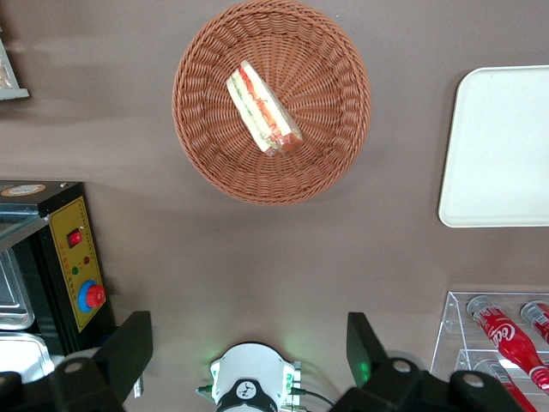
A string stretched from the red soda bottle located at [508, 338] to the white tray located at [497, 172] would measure 279 mm.
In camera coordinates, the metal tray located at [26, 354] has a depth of 627 mm.
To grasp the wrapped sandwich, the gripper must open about 55 mm.
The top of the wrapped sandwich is 129 mm above the tabletop.
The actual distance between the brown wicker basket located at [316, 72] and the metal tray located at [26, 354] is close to 731 mm.
